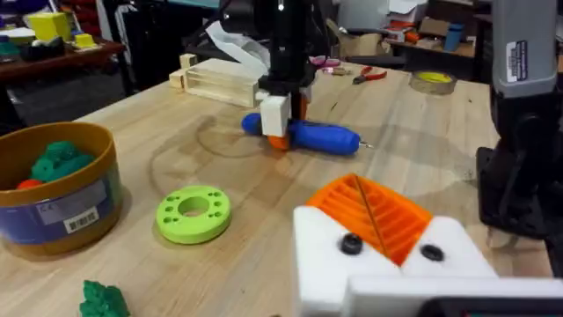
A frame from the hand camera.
### Give me the depth of the surface at (448,61). (in meters) Digits only.
2.049

### Which of the surface at (379,169) and the surface at (423,120) is at the front, depth-wise?
surface at (379,169)

### What is the distance between the camera and the surface at (64,222) in meters? Digits only.
0.321

### The surface at (85,256) from the surface at (379,169), distance in meters? Digits only.
0.408

### Estimate depth: the surface at (85,256). (in meters) Digits only.
0.348

### Please report the distance between the lens and the surface at (174,214). (in meters) Digits only.
0.375

### the camera and the surface at (98,209) less than 0.2 m apart?
No

### dist the surface at (98,209) to the surface at (423,120) in meters? Digits only.
0.590

